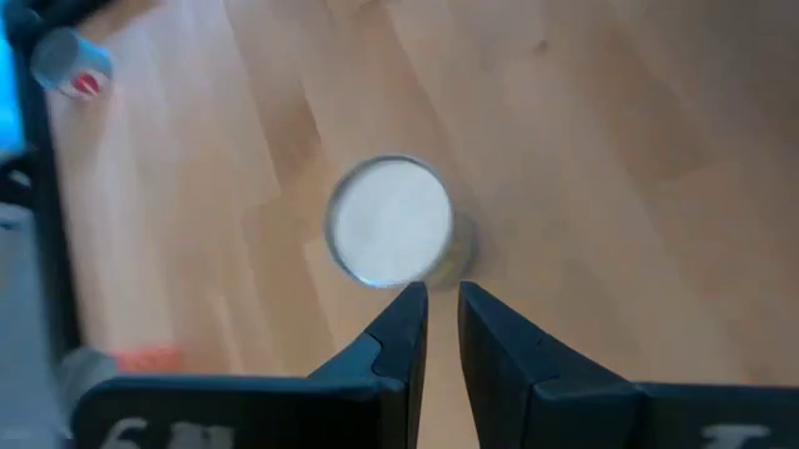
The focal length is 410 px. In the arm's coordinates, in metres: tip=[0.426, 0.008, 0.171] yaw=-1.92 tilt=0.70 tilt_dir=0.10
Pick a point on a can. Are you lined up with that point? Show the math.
Can: at (397, 232)
Where the gripper would land, going straight down: (510, 322)
Offset right in the picture ~ -0.042 m
Offset up in the picture ~ 0.041 m
Picture right, in the arm's axes = (cos(yaw), sin(yaw)) = (cos(-1.92), sin(-1.92)) = (-0.342, -0.940)
Picture up, in the arm's axes = (-sin(yaw), cos(yaw)) = (0.940, -0.342)
Move = offset right * picture right + offset up * picture up = -0.042 * (-0.342, -0.940) + 0.041 * (0.940, -0.342) = (0.053, 0.025) m
New position = tip + move = (0.426, 0.008) + (0.053, 0.025) = (0.479, 0.033) m
Length of the move = sqrt(0.053**2 + 0.025**2) = 0.059 m
Lined up (within 0.02 m)? 0.059 >= 0.02, so no
